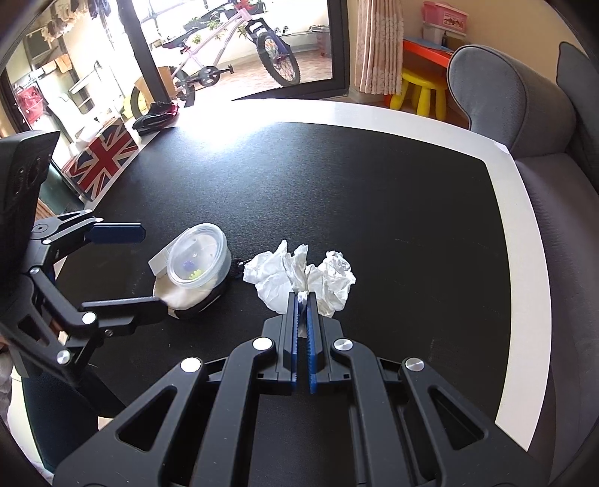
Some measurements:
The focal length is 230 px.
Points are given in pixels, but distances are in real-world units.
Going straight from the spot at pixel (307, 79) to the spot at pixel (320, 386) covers 1908 mm.
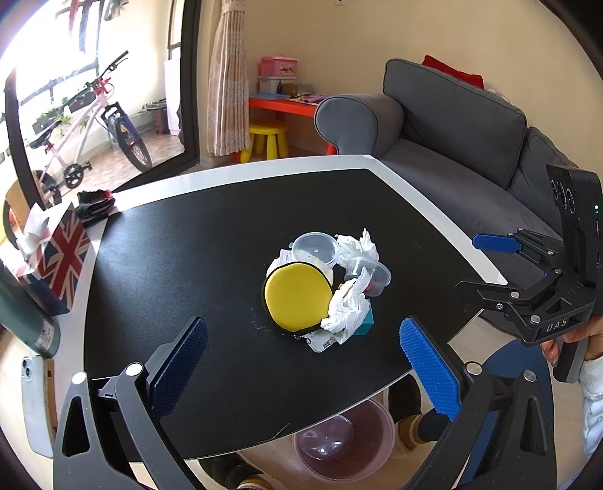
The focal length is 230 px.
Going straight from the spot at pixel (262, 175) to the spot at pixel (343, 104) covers 381 mm.
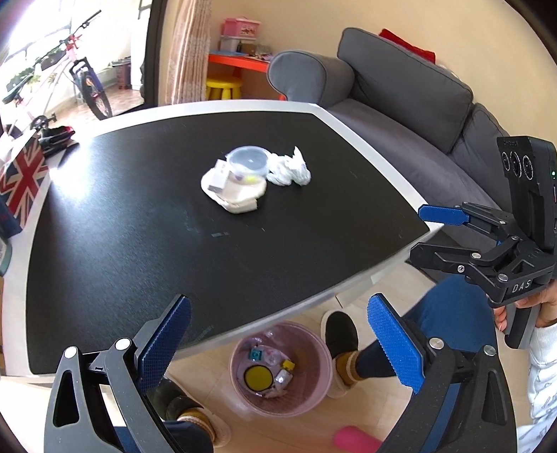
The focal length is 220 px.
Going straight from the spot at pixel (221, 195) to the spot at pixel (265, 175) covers 69 mm.
